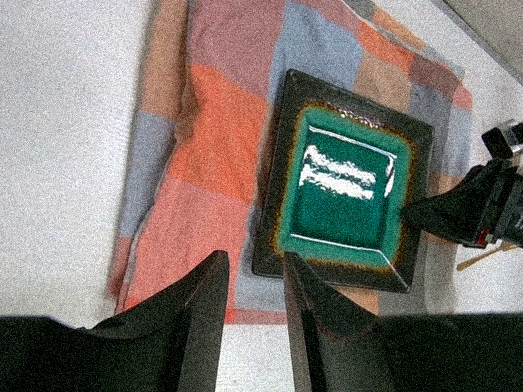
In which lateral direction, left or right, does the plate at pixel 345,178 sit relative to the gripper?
right
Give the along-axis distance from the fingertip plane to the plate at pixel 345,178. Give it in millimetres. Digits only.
203
